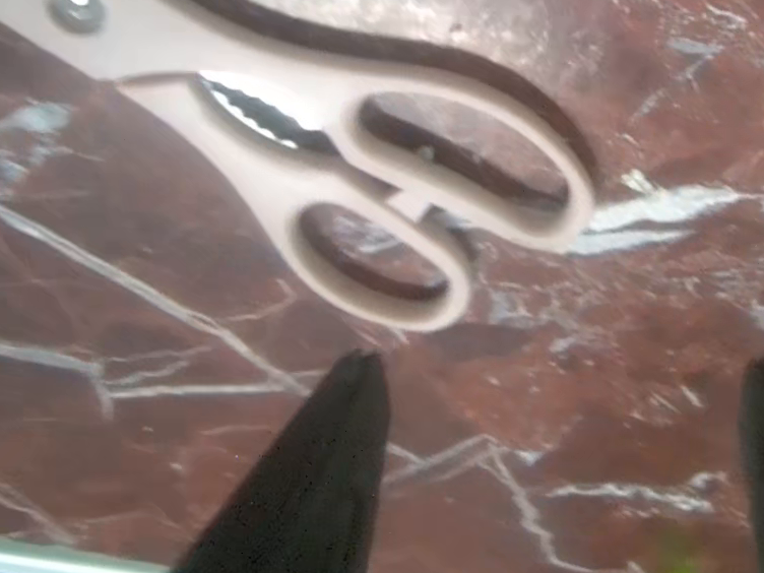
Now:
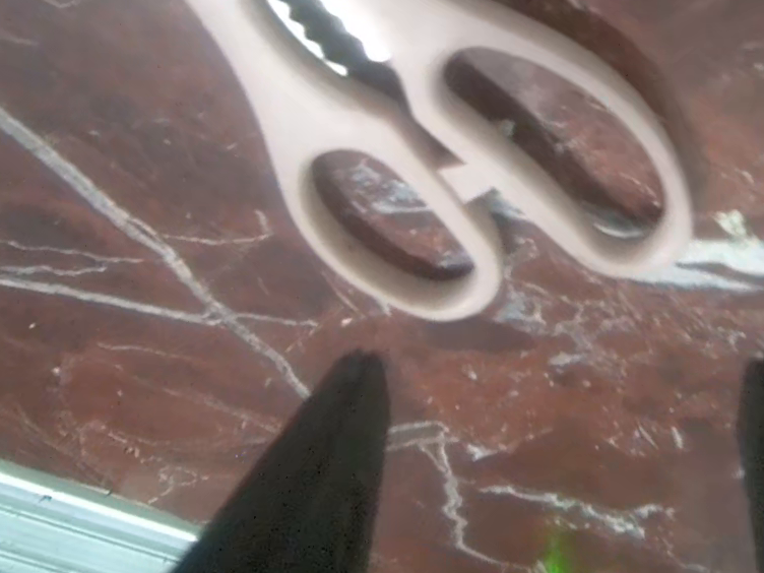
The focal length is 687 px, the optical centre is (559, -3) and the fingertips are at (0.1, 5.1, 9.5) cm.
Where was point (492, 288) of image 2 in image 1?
[467, 290]
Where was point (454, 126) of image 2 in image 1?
[381, 161]
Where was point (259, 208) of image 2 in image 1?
[277, 276]
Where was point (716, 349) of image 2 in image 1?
[681, 300]
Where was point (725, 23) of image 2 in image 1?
[552, 23]
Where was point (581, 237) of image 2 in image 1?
[514, 225]
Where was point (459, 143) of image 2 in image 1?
[390, 174]
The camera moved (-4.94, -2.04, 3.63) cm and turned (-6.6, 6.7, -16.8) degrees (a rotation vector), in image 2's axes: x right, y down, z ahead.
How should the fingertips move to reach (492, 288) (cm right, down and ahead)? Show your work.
Same point in image 1: (467, 290)
Lens distortion: small
Corrected for the turn = (467, 290) rotated by (6.6, -6.7, 16.8) degrees = (320, 159)
Parallax in x = 320 - 492 = -172 px
Pixels from centre = 320 - 559 = -239 px
Depth = (focal length * move right - pixels from centre * move ahead) / parallax = (687 * (-4.94) - (-239) * 3.63) / (-172) = (-3393.78 - (-867.57)) / (-172) = -2526.21 / (-172) = 14.7 cm
Right of the camera ≈ -1.4 cm
Down from the camera ≈ 5.8 cm
From the fingertips = (right, down, depth) - fingertips = (-1.4, 5.8, 14.7) - (0.1, 5.1, 9.5) = (-1.5, 0.7, 5.2) cm
Would the fingertips close on that exact spot? no
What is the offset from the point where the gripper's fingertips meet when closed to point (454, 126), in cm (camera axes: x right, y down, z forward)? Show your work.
Same point in image 1: (381, 161)
Lens distortion: small
Corrected for the turn = (381, 161) rotated by (6.6, -6.7, 16.8) degrees = (267, 14)
Parallax in x = 267 - 454 = -187 px
Pixels from centre = 267 - 559 = -292 px
Depth = (focal length * move right - pixels from centre * move ahead) / parallax = (687 * (-4.94) - (-292) * 3.63) / (-187) = (-3393.78 - (-1059.96)) / (-187) = -2333.82 / (-187) = 12.5 cm
Right of the camera = (x - centre x) * depth / focal length = (454 - 559) * 12.5 / 687 = -1.9 cm
Down from the camera = (y - centre y) * depth / focal length = (126 - (-3)) * 12.5 / 687 = 2.3 cm
From the fingertips = (right, down, depth) - fingertips = (-1.9, 2.3, 12.5) - (0.1, 5.1, 9.5) = (-2.0, -2.8, 3.0) cm
Would the fingertips close on that exact spot? no
